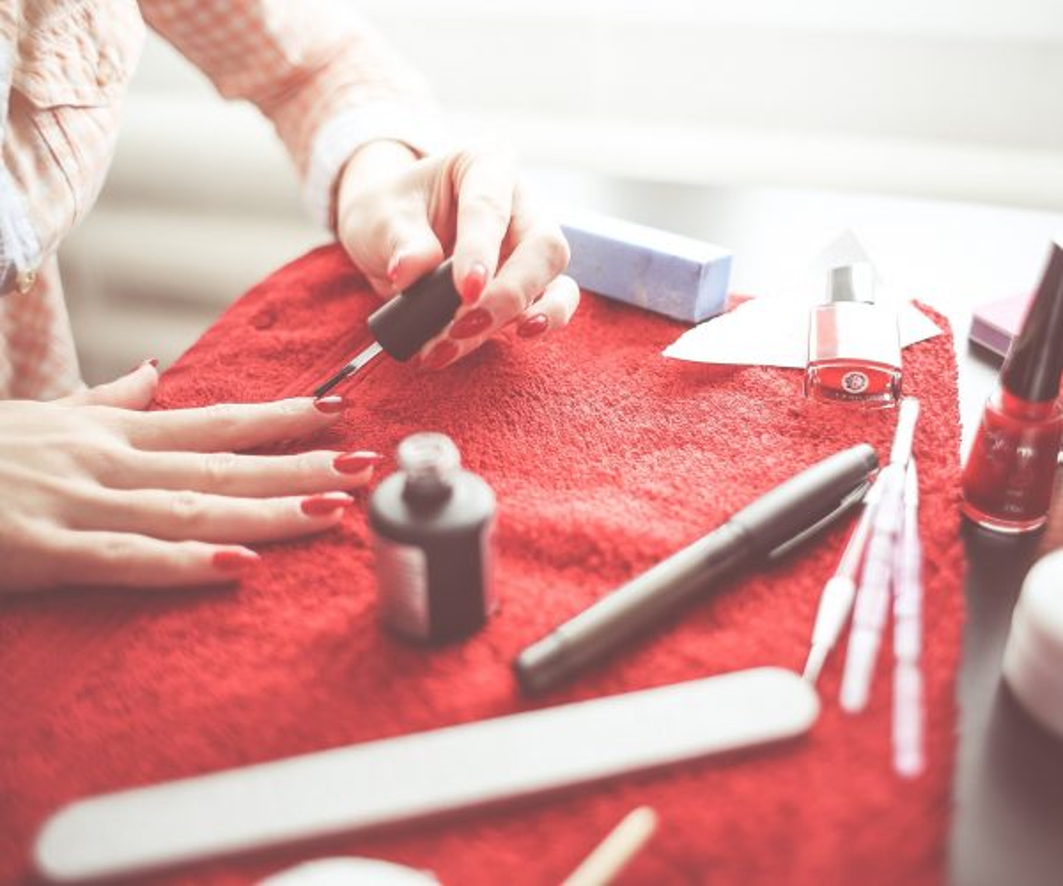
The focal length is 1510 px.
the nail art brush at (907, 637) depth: 38.7 cm
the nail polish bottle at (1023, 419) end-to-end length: 8.2 cm
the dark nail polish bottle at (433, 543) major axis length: 5.2 cm
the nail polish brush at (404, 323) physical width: 1.7 cm
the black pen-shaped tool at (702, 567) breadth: 1.2 cm
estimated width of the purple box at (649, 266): 2.8 cm
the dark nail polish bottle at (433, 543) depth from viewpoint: 37.1 cm
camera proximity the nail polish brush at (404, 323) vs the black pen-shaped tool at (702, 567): The black pen-shaped tool
